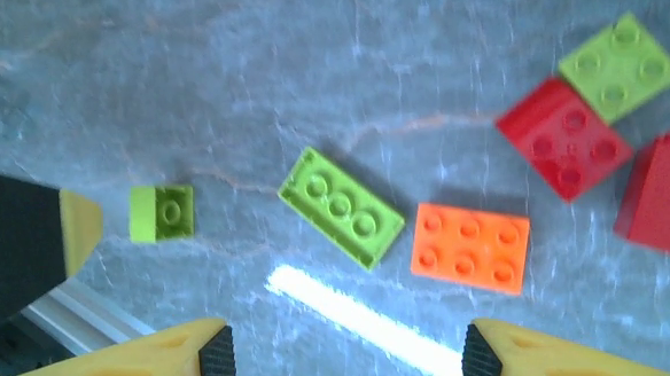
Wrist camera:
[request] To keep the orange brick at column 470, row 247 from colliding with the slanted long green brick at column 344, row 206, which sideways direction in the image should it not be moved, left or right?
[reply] Left.
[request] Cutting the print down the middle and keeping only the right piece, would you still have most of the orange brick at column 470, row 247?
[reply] Yes.
